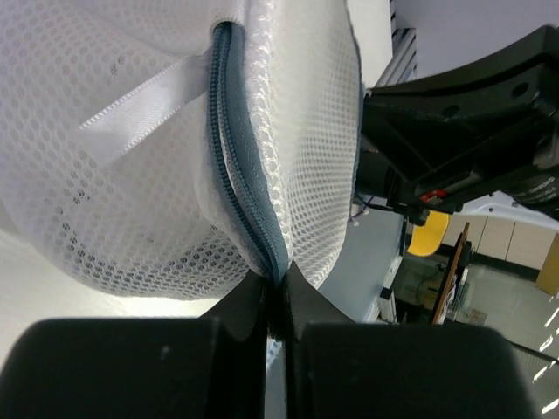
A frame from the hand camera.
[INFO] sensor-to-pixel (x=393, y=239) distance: 0.83 m
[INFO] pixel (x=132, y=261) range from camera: 0.14 m
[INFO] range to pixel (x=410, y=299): 3.07 m
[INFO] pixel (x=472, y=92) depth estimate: 0.18 m
